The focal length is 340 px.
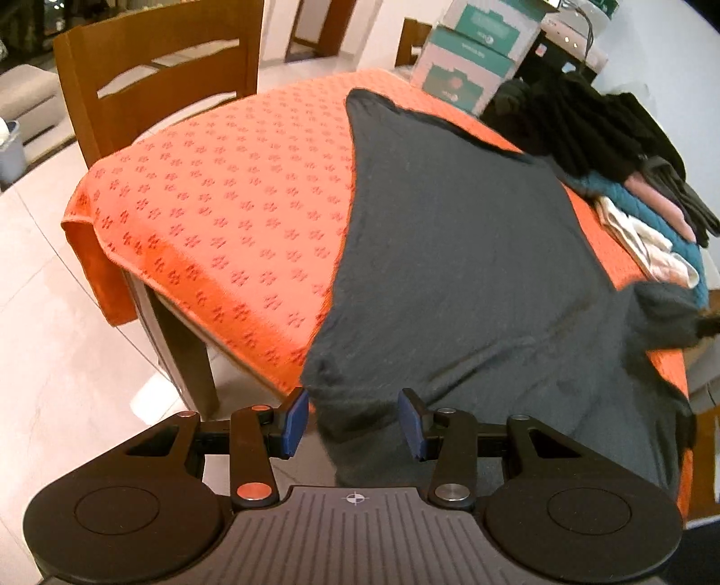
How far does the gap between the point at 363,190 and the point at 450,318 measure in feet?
0.515

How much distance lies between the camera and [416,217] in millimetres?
334

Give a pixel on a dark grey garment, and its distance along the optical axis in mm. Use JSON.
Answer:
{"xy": [450, 248], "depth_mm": 327}

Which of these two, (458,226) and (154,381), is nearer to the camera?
(458,226)

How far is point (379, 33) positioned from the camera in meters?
1.105

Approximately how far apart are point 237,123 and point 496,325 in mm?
349

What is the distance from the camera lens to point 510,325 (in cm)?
29.6

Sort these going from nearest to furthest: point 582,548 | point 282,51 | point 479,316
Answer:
1. point 582,548
2. point 479,316
3. point 282,51

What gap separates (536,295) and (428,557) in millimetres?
343

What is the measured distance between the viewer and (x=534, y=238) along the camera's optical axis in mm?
391

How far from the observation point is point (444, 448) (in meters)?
0.078

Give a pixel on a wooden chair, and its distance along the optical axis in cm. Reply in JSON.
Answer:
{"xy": [158, 81], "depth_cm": 37.6}

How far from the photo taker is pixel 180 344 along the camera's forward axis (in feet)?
1.396

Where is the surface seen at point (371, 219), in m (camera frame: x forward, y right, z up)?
(0.311, 0.008, 0.081)

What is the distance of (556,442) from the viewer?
7.5cm

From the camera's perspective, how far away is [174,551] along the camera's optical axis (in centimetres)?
3.7

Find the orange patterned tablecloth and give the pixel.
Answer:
(216, 203)

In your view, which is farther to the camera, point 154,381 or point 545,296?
point 154,381

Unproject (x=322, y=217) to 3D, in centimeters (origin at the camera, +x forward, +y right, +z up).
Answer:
(29.0, -3.6, 7.9)

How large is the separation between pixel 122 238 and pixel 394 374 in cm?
22.9
